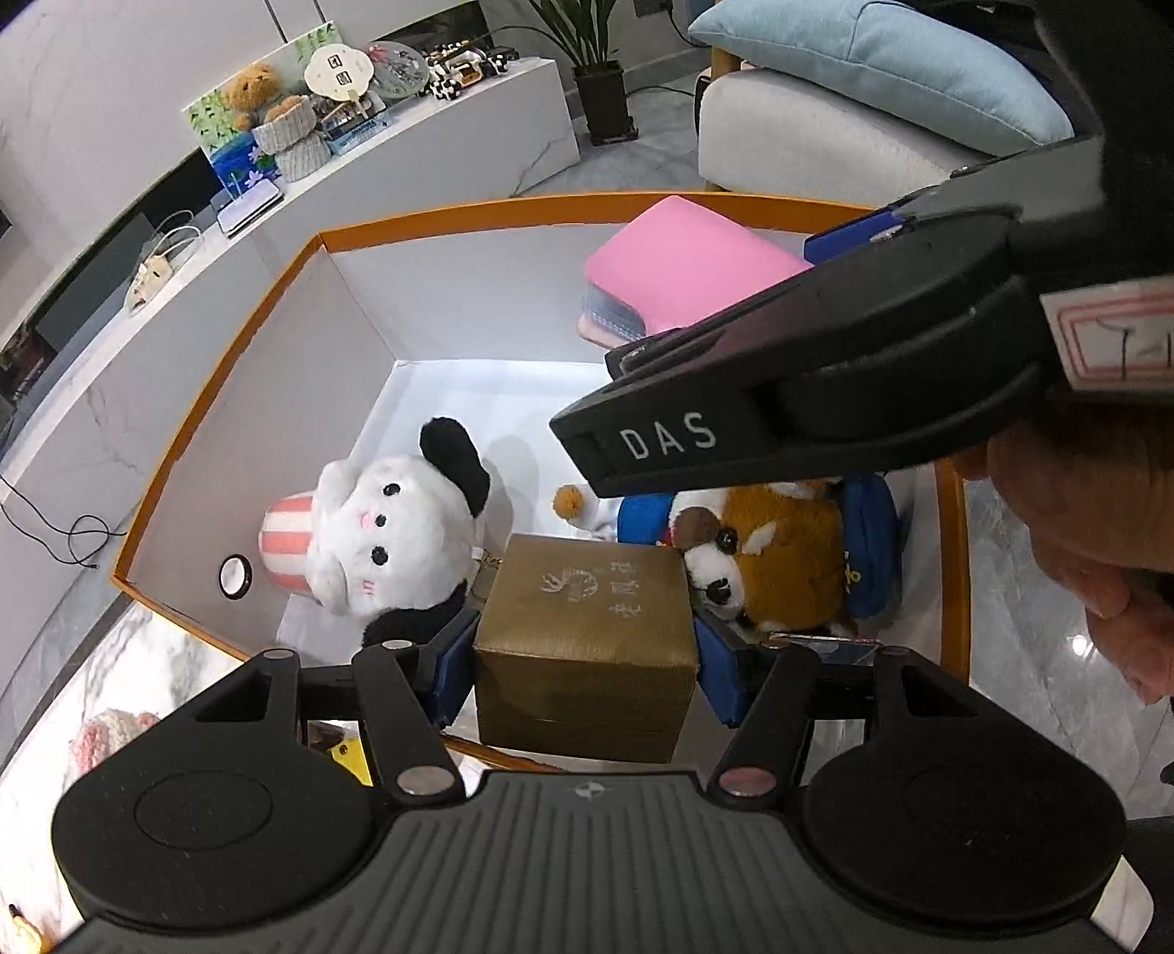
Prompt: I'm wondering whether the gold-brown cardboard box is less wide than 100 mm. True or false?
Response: true

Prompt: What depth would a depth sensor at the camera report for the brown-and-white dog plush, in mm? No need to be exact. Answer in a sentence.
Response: It's about 155 mm away.

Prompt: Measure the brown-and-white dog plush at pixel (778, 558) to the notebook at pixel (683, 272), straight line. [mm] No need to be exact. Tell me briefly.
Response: Best guess: 88 mm.

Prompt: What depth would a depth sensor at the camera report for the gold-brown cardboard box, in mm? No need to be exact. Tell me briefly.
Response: 132 mm, roughly.

